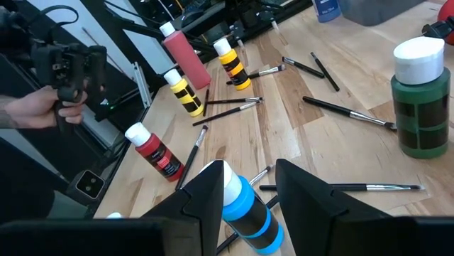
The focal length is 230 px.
### Would turning the camera to the left make the green bottle seen at <420, 81> drift toward the edge of the frame?
yes

### If the yellow bottle seen at <229, 59> is ranked as less distant from the camera than the green bottle seen at <420, 81>, is that ranking correct or wrong?
wrong

### In the camera's view, which way would the red bottle seen at <177, 45> need to slide to line up with the green bottle seen at <420, 81>: left or right?
right

### If this scene were split into depth-ordered layers for compositing, would the layer for the green bottle seen at <420, 81> sit below the layer for the yellow bottle seen at <229, 59>?
no

